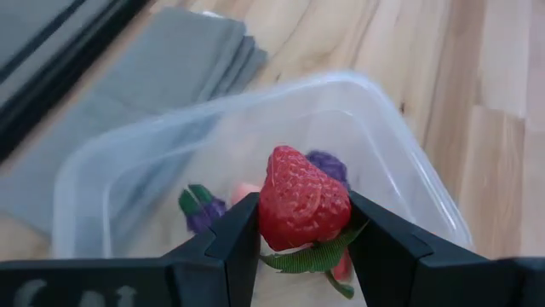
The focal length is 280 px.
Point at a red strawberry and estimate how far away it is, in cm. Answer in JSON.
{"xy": [305, 207], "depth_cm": 8.7}
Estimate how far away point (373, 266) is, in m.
0.078
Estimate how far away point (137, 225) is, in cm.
19.9
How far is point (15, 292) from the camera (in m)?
0.037
